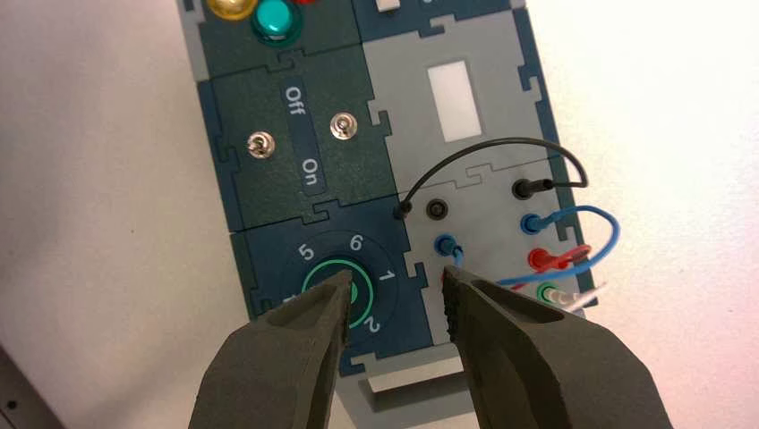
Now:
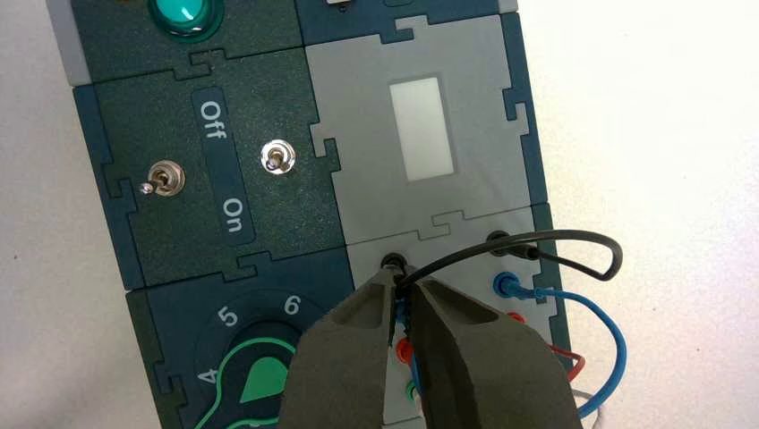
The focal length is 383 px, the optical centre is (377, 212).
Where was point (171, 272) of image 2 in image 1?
[263, 217]
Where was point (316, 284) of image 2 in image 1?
[375, 225]
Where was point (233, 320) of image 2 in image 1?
[310, 255]
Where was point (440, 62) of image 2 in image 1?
[467, 49]
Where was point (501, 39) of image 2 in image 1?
[514, 29]
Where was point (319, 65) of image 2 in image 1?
[372, 57]
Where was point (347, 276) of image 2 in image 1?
[399, 218]
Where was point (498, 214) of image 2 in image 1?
[520, 165]
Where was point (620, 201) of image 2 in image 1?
[637, 171]
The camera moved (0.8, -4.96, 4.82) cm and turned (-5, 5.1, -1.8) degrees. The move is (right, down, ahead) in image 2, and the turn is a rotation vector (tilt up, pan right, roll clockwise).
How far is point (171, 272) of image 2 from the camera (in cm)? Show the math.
In image 1: (263, 217)
Lens distortion: small
Without the rotation = (263, 217) rotated by (5, -5.1, 1.8) degrees = (225, 179)
Disparity in y = 179 - 272 = -93 px
Pixels from centre = 179 - 212 = -33 px
Depth = (focal length * move down - pixels from centre * move ahead) / disparity = (383 * (-4.96) - (-33) * 4.82) / (-93) = (-1899.68 - (-159.06)) / (-93) = -1740.62 / (-93) = 18.7 cm
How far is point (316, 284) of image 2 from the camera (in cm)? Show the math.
In image 1: (375, 225)
Lens distortion: small
Without the rotation = (375, 225) rotated by (5, -5.1, 1.8) degrees = (341, 191)
Disparity in y = 191 - 284 = -93 px
Pixels from centre = 191 - 212 = -21 px
Depth = (focal length * move down - pixels from centre * move ahead) / disparity = (383 * (-4.96) - (-21) * 4.82) / (-93) = (-1899.68 - (-101.22)) / (-93) = -1798.46 / (-93) = 19.3 cm
